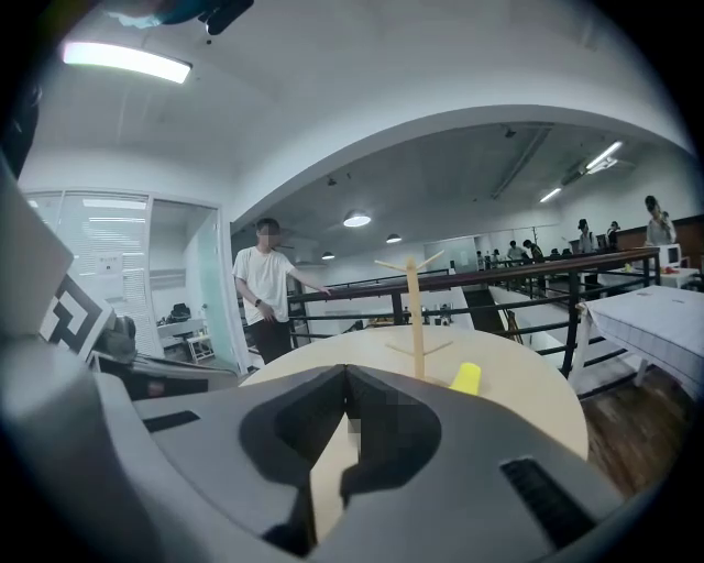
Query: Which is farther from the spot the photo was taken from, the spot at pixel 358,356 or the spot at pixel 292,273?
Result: spot at pixel 292,273
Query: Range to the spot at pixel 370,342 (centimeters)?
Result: 77.2
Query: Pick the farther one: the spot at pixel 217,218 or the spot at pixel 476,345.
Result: spot at pixel 217,218
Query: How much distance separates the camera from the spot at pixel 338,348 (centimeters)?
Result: 76.2
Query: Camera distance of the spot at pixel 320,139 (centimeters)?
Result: 127.2
